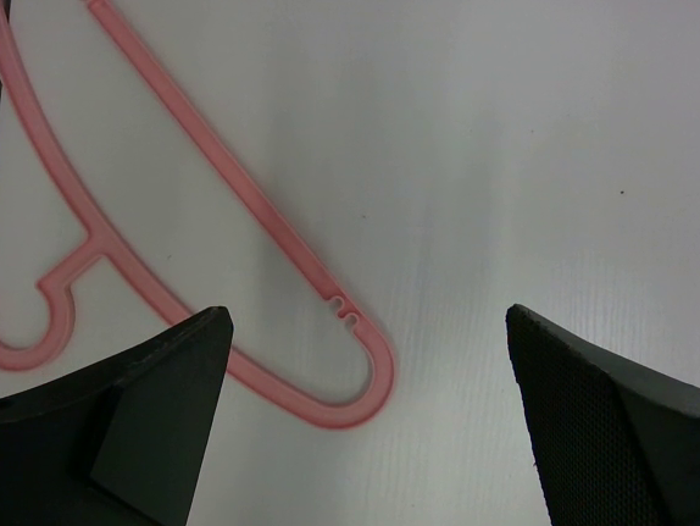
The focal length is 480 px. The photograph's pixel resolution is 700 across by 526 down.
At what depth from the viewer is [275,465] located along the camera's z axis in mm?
324

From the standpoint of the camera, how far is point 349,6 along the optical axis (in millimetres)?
325

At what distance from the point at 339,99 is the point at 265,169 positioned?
2.75 inches

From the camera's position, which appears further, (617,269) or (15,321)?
(15,321)

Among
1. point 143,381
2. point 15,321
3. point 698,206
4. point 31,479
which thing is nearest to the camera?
point 31,479

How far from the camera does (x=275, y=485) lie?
1.061 feet

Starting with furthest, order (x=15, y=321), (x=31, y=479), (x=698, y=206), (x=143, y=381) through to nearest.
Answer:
(x=15, y=321) → (x=698, y=206) → (x=143, y=381) → (x=31, y=479)

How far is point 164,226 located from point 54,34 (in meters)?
0.162

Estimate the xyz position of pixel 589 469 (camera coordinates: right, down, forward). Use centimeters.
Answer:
(4.7, 4.0, 9.2)

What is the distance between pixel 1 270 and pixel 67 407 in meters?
0.335

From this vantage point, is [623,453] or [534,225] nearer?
[623,453]

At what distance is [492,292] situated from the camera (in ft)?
1.030

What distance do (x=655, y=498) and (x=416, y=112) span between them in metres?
0.285

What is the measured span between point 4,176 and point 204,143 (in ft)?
0.488

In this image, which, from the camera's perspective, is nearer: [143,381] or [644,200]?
[143,381]

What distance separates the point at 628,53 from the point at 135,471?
0.363 metres

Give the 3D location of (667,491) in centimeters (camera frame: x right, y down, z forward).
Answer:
(4.6, 3.3, 6.7)

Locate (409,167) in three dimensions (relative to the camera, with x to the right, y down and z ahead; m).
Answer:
(0.040, -0.064, 0.320)

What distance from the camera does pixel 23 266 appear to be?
34.0 centimetres

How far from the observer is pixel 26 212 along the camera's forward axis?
1.116ft

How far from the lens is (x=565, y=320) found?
1.017ft

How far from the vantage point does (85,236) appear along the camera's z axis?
33.6 centimetres

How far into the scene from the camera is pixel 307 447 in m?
0.322
